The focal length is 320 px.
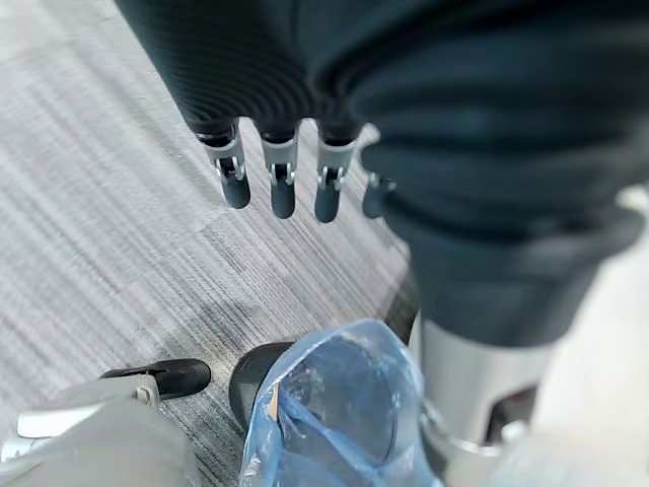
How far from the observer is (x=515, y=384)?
79 millimetres

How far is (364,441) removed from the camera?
45.9 cm

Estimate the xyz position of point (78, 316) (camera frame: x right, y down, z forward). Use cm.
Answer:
(-40.9, 8.7, 51.6)

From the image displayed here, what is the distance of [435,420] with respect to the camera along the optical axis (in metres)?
0.10

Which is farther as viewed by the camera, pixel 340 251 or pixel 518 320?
pixel 340 251

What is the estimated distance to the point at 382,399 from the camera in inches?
18.46

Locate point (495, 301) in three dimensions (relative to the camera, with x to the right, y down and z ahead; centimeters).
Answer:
(3.1, 0.8, 6.1)

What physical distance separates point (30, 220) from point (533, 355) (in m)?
0.69

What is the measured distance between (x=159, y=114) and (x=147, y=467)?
0.63 meters

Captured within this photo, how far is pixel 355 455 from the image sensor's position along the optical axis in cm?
42.5

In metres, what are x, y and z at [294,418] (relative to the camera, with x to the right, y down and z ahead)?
(-0.053, 0.225, 0.459)

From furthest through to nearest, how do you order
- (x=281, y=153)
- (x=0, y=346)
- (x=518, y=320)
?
(x=0, y=346), (x=281, y=153), (x=518, y=320)

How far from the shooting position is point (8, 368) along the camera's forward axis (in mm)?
470

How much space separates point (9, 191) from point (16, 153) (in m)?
0.07

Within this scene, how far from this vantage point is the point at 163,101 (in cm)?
62.7

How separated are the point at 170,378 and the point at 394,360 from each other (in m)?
0.34

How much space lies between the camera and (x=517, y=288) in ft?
0.19

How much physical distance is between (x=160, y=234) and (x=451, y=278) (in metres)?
0.62

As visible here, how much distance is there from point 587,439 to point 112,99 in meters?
0.88

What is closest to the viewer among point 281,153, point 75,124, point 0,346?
point 281,153

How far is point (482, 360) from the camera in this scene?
0.07m

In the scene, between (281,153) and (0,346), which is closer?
(281,153)
